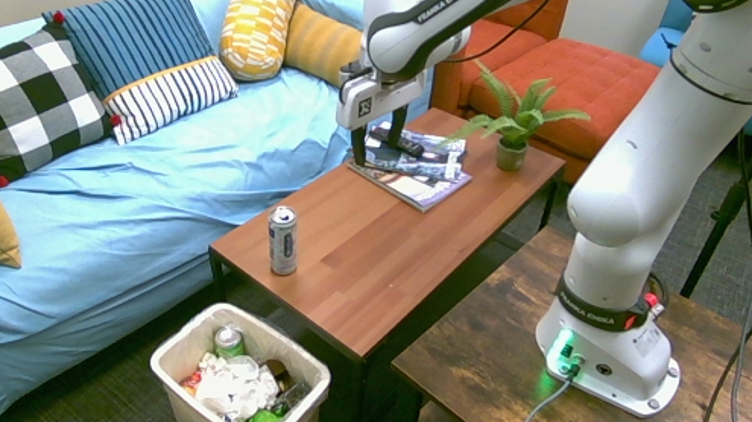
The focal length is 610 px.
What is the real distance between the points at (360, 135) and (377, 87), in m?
0.09
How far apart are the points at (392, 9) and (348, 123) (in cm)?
19.5
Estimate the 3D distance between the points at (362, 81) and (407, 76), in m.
0.15
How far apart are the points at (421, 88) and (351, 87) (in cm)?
17.8
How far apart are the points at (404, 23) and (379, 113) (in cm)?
24.9
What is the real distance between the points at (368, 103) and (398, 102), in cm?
8.3
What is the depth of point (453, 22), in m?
0.78
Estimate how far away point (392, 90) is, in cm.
105.1
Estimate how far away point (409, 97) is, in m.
1.09
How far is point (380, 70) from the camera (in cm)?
87.0
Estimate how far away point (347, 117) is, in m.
1.00
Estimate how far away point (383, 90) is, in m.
1.03
